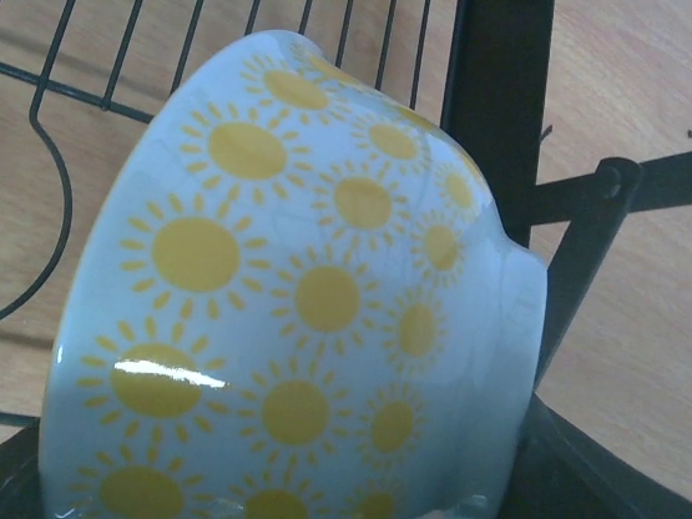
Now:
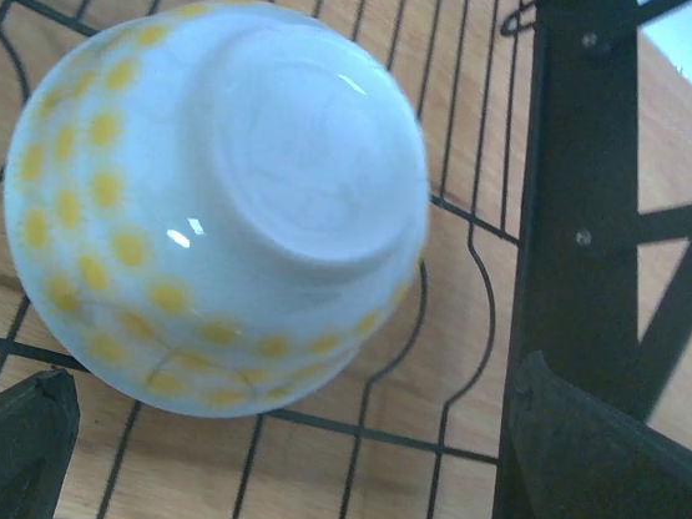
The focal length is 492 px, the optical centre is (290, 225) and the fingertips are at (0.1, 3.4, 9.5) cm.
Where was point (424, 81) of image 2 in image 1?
[348, 22]
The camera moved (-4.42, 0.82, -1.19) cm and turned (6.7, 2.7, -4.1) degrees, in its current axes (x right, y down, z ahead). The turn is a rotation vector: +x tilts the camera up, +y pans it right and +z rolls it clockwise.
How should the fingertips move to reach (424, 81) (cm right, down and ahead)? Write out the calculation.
Match in image 1: (348, 22)
Lens distortion: small
Corrected for the turn = (348, 22) rotated by (-6.7, -2.7, 4.1) degrees = (335, 91)
Disparity in x = 335 − 424 = -89 px
Pixels from centre = 335 − 290 = 45 px
Depth = (focal length × move right − pixels from centre × move ahead) ÷ disparity = (492 × (-4.42) − 45 × (-1.19)) ÷ (-89) = (-2174.64 − (-53.55)) ÷ (-89) = -2121.09 ÷ (-89) = 23.8 cm
Right of the camera = (x − centre x) × depth ÷ focal length = (424 − 290) × 23.8 ÷ 492 = 6.5 cm
Down from the camera = (y − centre y) × depth ÷ focal length = (81 − 225) × 23.8 ÷ 492 = -7.0 cm
From the fingertips = (right, down, depth) − fingertips = (6.5, -7.0, 23.8) − (0.1, 3.4, 9.5) = (6.4, -10.4, 14.3) cm
If I closed now, would that point be between the fingertips? no
